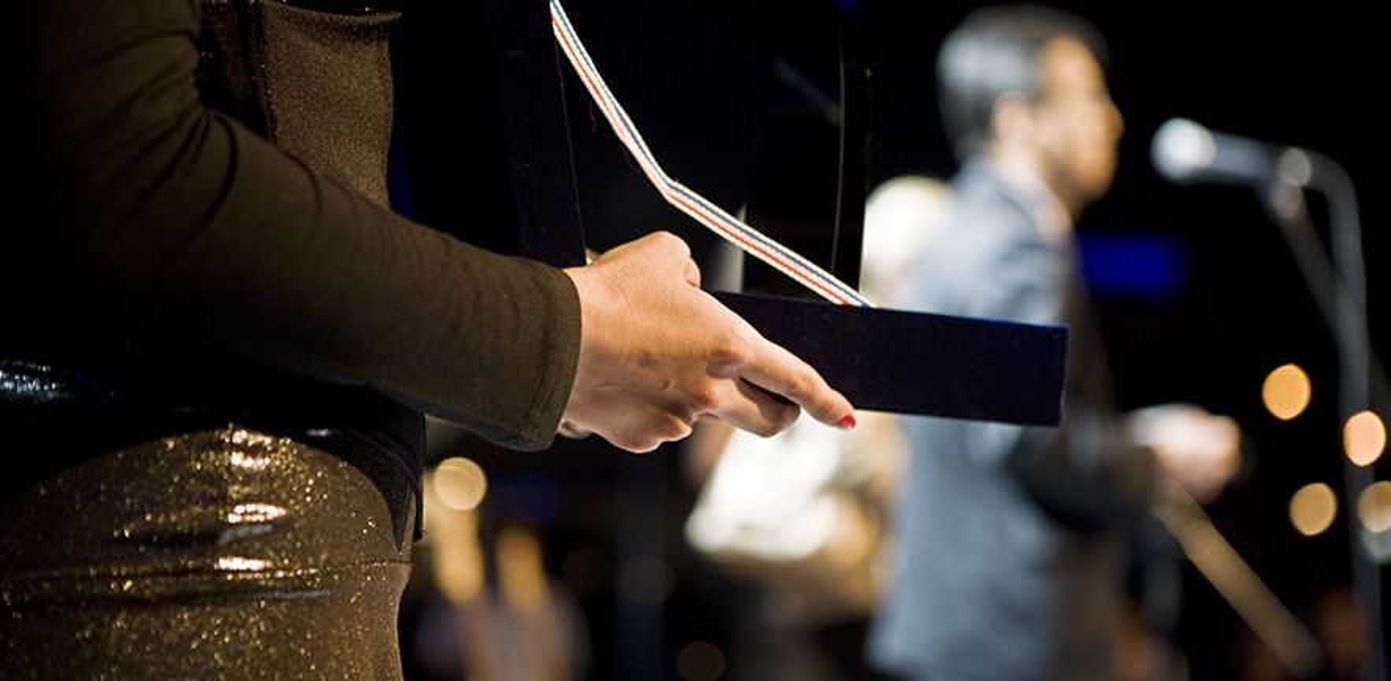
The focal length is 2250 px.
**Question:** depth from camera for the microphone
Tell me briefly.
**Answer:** Close to 2.1 m.

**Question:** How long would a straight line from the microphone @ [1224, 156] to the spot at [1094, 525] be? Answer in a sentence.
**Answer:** I'd say 0.6 m.

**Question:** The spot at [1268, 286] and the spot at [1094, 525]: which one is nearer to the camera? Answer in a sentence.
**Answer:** The spot at [1094, 525] is in front.

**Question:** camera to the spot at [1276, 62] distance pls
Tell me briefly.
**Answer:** Depth: 2.6 m.

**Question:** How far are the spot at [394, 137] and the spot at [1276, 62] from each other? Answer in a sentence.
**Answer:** It's about 1.9 m.

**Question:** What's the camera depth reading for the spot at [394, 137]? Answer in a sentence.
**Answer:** Its depth is about 0.9 m.

